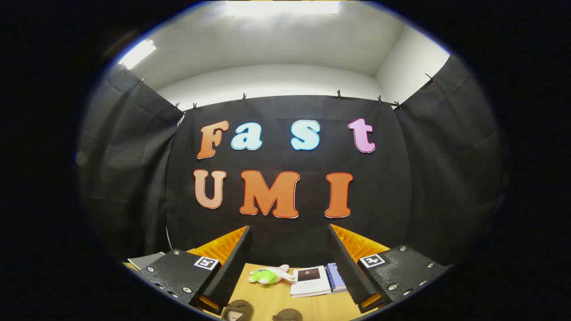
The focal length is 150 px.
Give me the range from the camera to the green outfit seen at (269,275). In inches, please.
Approximately 17.6 inches.
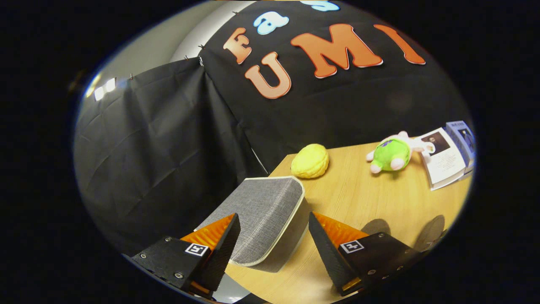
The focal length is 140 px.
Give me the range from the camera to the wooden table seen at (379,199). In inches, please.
Approximately 11.7 inches.
